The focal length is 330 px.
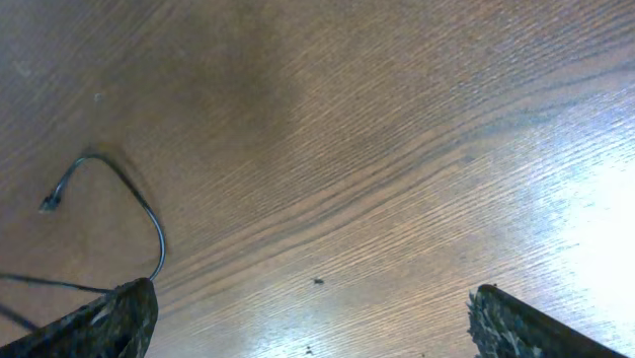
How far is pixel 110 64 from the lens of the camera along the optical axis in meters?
0.227

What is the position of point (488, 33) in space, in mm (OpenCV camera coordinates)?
(89, -76, 170)

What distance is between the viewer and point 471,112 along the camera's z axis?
0.182 meters

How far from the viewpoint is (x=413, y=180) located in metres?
0.199

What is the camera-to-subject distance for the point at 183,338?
28.1cm

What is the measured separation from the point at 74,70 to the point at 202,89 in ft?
0.341

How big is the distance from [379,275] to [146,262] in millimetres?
188

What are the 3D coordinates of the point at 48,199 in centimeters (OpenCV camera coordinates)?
(-22.8, 1.7, 27.5)

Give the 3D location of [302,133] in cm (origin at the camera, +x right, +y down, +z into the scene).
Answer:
(-1.0, -2.9, 20.8)

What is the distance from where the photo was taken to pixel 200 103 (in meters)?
0.219

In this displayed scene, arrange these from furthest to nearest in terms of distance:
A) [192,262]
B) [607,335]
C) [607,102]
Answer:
[192,262]
[607,335]
[607,102]

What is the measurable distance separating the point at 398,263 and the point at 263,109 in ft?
0.436

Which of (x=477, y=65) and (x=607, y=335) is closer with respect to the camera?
(x=477, y=65)

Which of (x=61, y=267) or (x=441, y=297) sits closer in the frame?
(x=441, y=297)

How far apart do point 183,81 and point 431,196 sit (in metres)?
0.176

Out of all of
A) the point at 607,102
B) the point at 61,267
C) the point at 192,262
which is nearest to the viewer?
the point at 607,102

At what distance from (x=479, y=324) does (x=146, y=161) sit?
23.5 centimetres

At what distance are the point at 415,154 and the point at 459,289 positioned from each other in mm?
93

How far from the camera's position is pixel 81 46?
229mm

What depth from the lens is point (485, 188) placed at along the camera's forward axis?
0.626ft

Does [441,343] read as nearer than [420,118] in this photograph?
No

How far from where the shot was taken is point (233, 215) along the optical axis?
0.775ft

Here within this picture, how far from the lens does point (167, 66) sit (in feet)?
0.714
